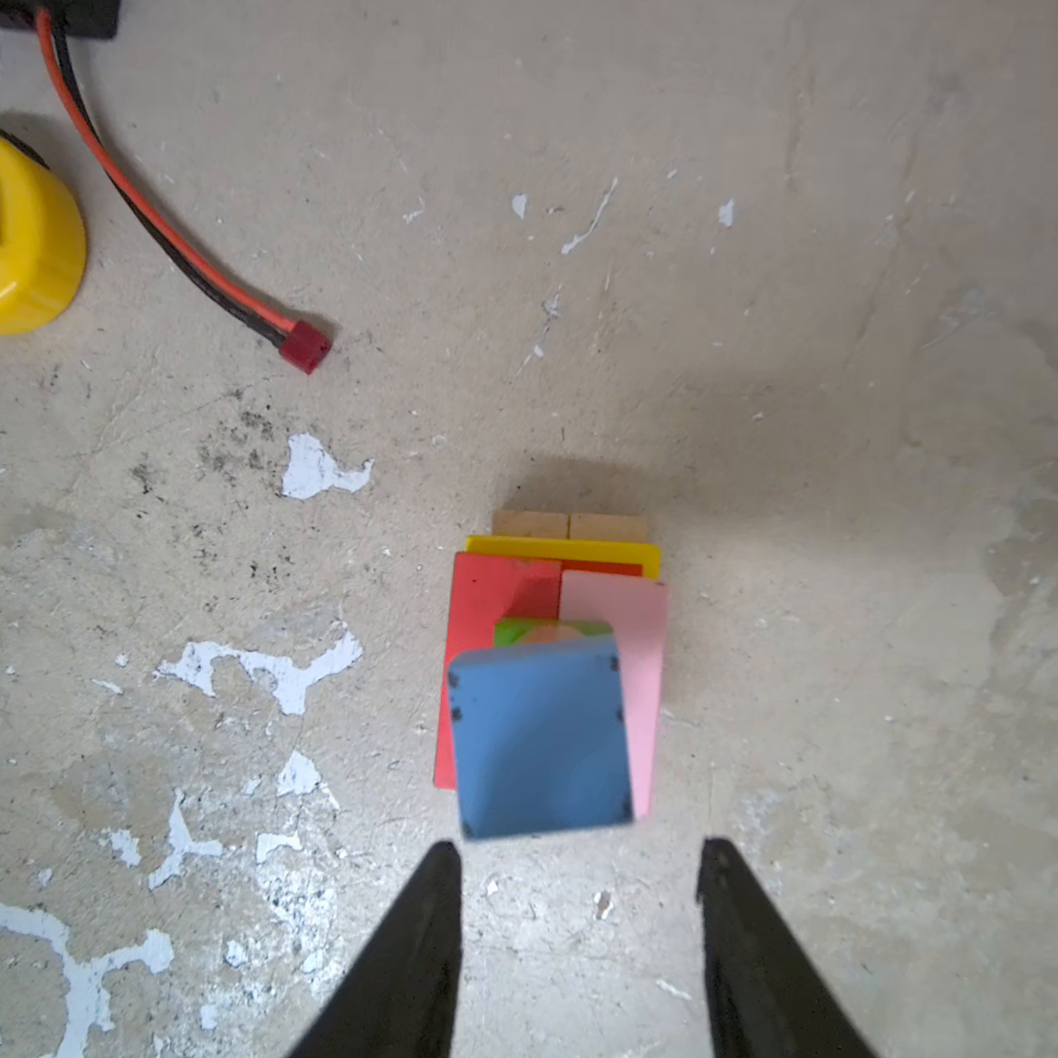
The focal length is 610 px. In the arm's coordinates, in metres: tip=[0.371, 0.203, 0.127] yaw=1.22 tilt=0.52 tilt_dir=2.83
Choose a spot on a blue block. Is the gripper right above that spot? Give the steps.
Blue block: pixel (537, 735)
Spot straight below the gripper: (572, 847)
Offset right in the picture ≈ -0.006 m
Offset up in the picture ≈ 0.018 m
Picture right, in the arm's axes = (cos(yaw), sin(yaw)) = (cos(1.22), sin(1.22)) = (0.344, 0.939)
Picture up, in the arm's axes = (-sin(yaw), cos(yaw)) = (-0.939, 0.344)
Move = offset right * picture right + offset up * picture up = -0.006 * (0.344, 0.939) + 0.018 * (-0.939, 0.344) = (-0.019, 0.001) m
Goal = tip + move = (0.371, 0.203) + (-0.019, 0.001) = (0.352, 0.204) m
Length of the move = sqrt((-0.019)^2 + 0.001^2) = 0.019 m
Lined up (within 0.02 m)? 0.019 < 0.02, so yes
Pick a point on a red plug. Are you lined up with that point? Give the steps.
Red plug: pixel (304, 347)
Spot straight below the gripper: (572, 847)
Offset right in the picture ≈ -0.091 m
Offset up in the picture ≈ 0.114 m
Picture right, in the arm's axes = (cos(yaw), sin(yaw)) = (cos(1.22), sin(1.22)) = (0.344, 0.939)
Picture up, in the arm's axes = (-sin(yaw), cos(yaw)) = (-0.939, 0.344)
Move = offset right * picture right + offset up * picture up = -0.091 * (0.344, 0.939) + 0.114 * (-0.939, 0.344) = (-0.138, -0.046) m
Goal = tip + move = (0.371, 0.203) + (-0.138, -0.046) = (0.233, 0.157) m
Length of the move = sqrt((-0.138)^2 + (-0.046)^2) = 0.145 m
Lined up (within 0.02 m)? 0.145 >= 0.02, so no
